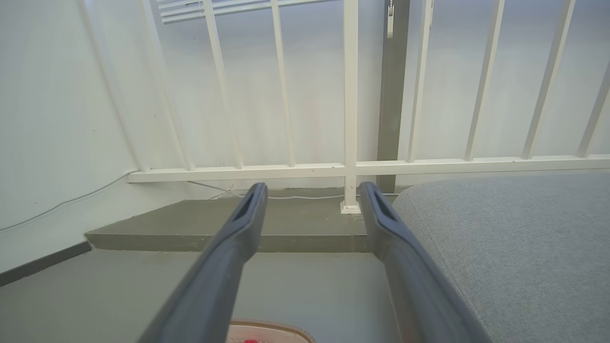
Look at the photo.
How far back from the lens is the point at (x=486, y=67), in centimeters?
66.2
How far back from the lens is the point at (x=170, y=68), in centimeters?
96.3
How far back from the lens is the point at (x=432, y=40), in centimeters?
84.4
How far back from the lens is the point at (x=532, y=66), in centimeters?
85.4
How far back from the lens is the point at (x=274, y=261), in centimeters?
78.5
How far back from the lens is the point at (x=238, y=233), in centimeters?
8.2
